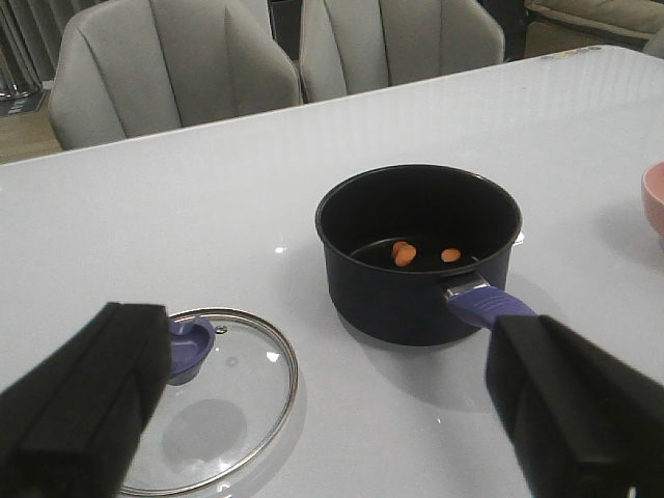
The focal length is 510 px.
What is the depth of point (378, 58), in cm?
120.7
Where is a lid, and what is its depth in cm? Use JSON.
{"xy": [215, 420], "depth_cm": 38.1}
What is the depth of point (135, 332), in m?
0.092
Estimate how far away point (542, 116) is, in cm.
78.4
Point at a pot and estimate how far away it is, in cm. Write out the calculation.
Pixel: (430, 301)
Endpoints: (327, 272), (517, 234)
Size in pixels = √((517 - 327)² + (272 - 234)²) = 194 px
Physical size ≈ 15.5 cm
Distance from the camera = focal length · physical size / size in pixels = 510 · 15.5 / 194 = 40.7 cm
